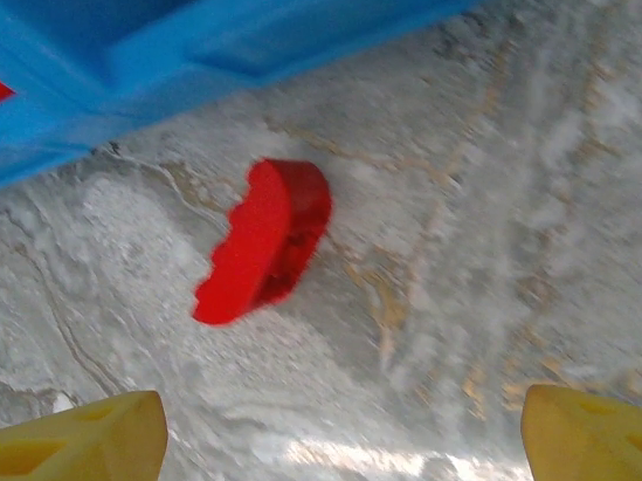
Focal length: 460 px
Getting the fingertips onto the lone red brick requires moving 2.5 centimeters to the left, 0.9 centimeters up and 6.2 centimeters forward.
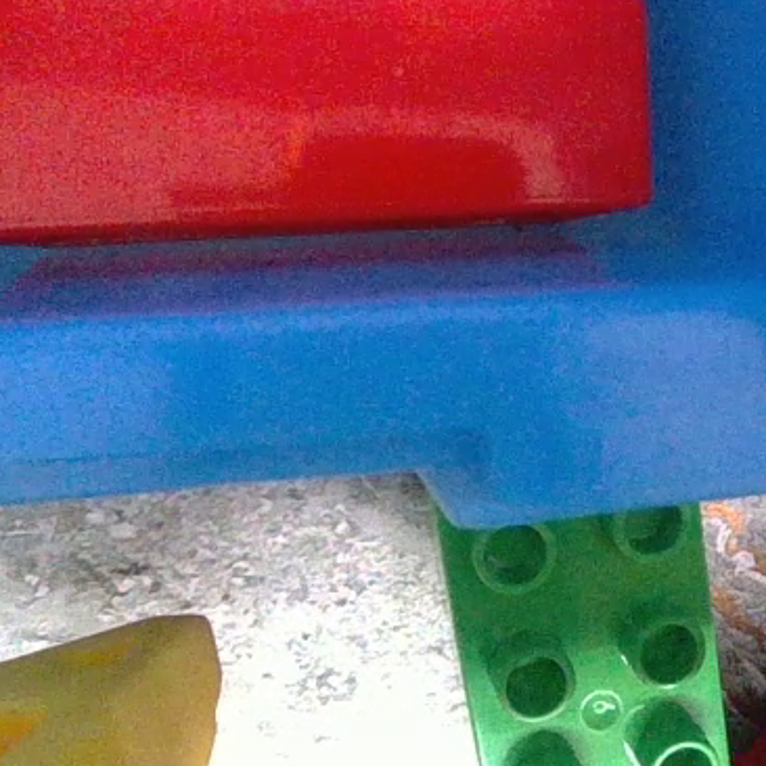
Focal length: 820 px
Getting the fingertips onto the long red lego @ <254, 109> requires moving 2.1 centimeters to the left, 6.0 centimeters up and 0.1 centimeters forward.
